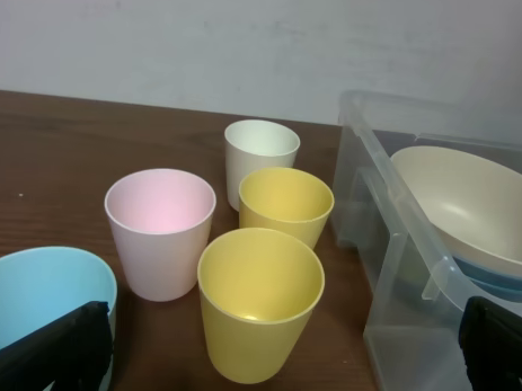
<question>Quick check: is the white cup at [262, 142] within 2.6 centimeters of the gripper's aim line?</question>
<answer>No</answer>
<question>To reach the blue cup at [34, 284], which vertical direction in the picture must the pink cup at [161, 198] travel?</question>
<answer>Down</answer>
<question>To put the pink cup at [161, 198] where the white cup at [262, 142] is, should it go right or left in the photo?</question>
<answer>Right</answer>
<question>Toward which side of the frame must the blue cup at [34, 284] be moved to get to the pink cup at [161, 198]? Say left or right.</question>
<answer>Right</answer>
<question>Is the blue cup at [34, 284] a place that the white cup at [262, 142] reaches by moving closer to the camera or farther from the camera?</question>
<answer>Closer</answer>
